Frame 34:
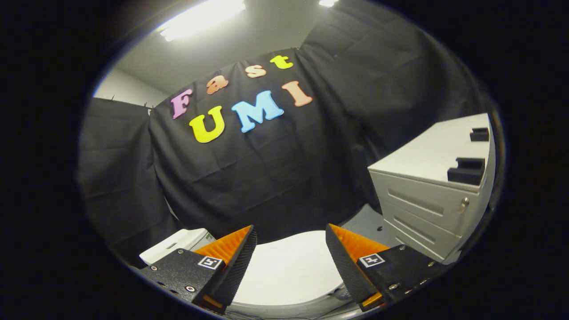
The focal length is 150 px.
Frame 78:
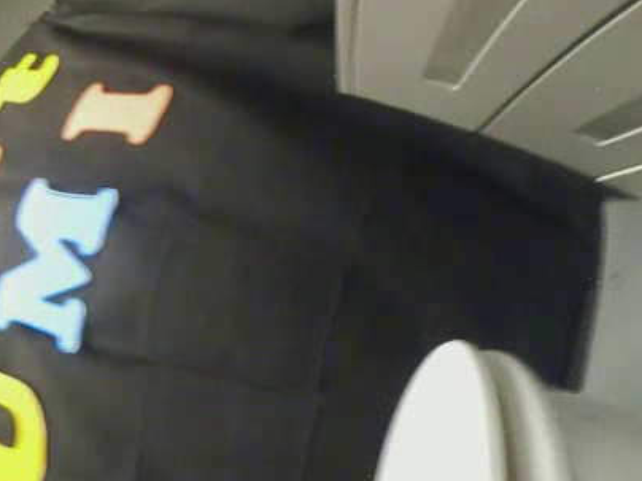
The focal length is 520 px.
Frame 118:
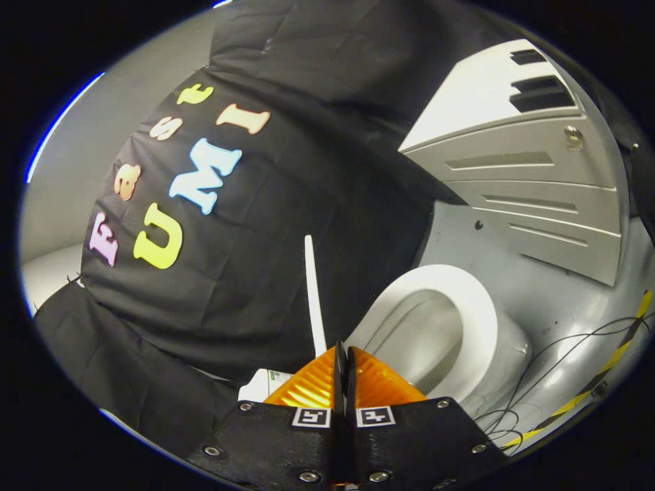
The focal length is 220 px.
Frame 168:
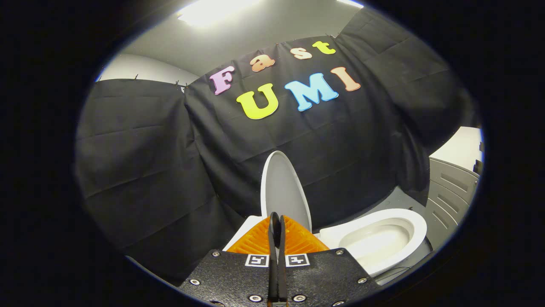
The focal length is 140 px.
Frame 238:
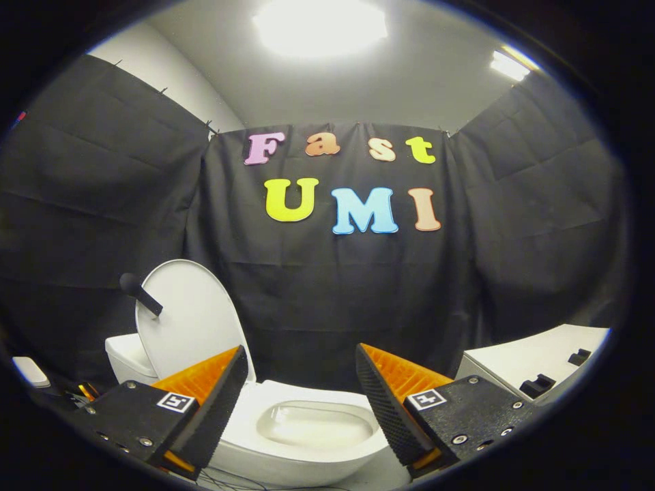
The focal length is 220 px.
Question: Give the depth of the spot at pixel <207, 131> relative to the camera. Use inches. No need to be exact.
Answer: It's about 51 inches away.

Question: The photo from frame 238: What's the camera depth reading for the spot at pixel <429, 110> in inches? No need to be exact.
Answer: Its depth is about 73 inches.

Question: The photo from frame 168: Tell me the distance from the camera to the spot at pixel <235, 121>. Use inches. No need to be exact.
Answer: The camera is 39 inches from the spot at pixel <235, 121>.

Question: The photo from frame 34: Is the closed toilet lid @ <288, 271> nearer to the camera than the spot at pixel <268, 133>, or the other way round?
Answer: The nearer one is the closed toilet lid @ <288, 271>.

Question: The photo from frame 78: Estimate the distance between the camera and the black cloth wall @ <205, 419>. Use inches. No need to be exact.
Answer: Somewhere near 40 inches.

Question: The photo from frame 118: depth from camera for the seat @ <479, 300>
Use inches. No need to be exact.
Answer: The camera is 10 inches from the seat @ <479, 300>.

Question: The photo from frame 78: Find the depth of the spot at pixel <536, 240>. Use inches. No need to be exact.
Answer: Estimated at 45 inches.

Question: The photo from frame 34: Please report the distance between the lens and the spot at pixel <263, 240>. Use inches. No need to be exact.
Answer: Its depth is about 41 inches.

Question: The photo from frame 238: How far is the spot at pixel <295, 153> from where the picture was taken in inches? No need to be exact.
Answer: It's roughly 51 inches from the lens.

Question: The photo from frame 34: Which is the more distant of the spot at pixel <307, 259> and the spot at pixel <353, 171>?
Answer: That would be the spot at pixel <353, 171>.

